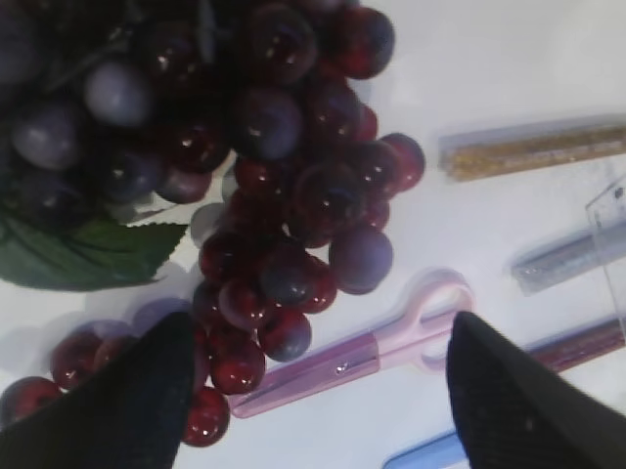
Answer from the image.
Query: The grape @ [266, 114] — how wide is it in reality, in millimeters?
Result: Best guess: 16 millimeters.
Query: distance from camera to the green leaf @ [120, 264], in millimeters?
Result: About 138 millimeters from the camera.
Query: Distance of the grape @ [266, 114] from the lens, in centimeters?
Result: The camera is 10.6 centimeters from the grape @ [266, 114].
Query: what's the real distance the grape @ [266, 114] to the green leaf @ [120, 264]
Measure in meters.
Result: It comes to 0.065 meters.
